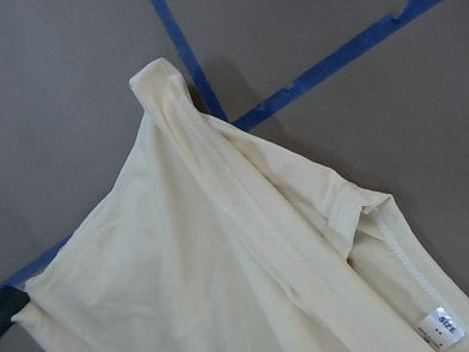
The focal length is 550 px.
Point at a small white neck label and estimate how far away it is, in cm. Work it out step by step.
Location: (439, 329)
Endpoints: (427, 316), (453, 344)
Apparent size = sqrt((453 - 427)^2 + (344 - 316)^2) = 38 px
Real size: about 2.0 cm
Depth = focal length * real size / apparent size = 550 * 2.0 / 38 = 28.9 cm
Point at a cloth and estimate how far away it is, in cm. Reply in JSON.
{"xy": [237, 299], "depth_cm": 35.4}
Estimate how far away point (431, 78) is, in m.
0.28
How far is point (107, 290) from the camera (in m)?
0.40
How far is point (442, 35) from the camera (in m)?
0.28
